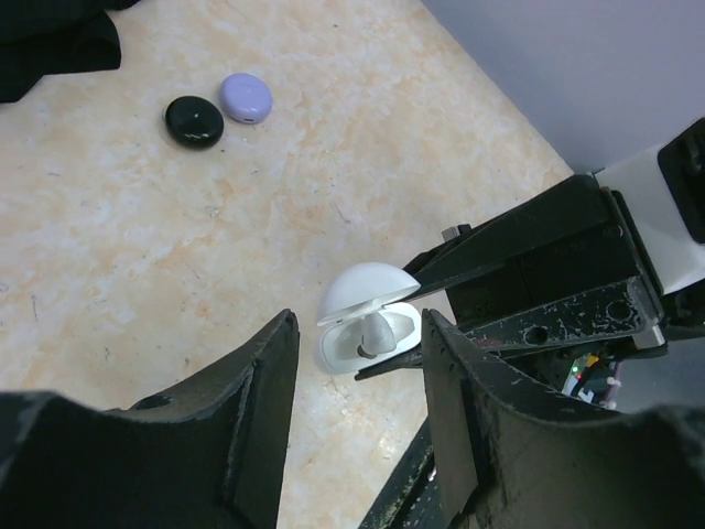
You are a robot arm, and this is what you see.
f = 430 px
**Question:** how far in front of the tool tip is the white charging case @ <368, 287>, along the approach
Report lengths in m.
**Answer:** Something like 0.02m.

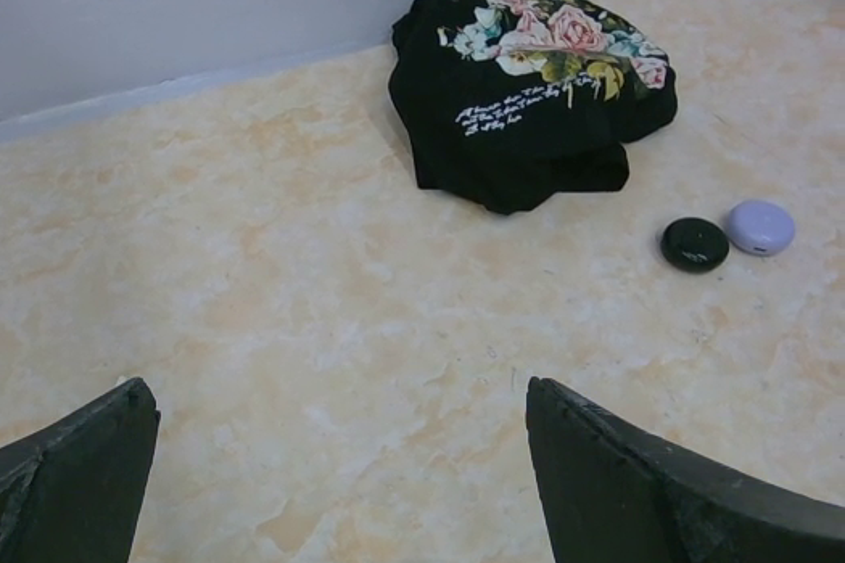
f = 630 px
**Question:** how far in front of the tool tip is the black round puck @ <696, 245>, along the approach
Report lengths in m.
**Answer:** Something like 0.27m.

